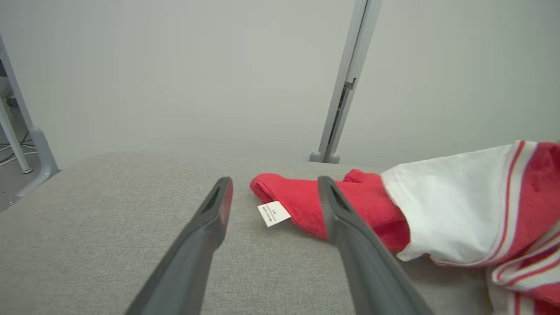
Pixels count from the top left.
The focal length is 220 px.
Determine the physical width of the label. Approx. 2.8 cm.
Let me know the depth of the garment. Approx. 19.4 cm.
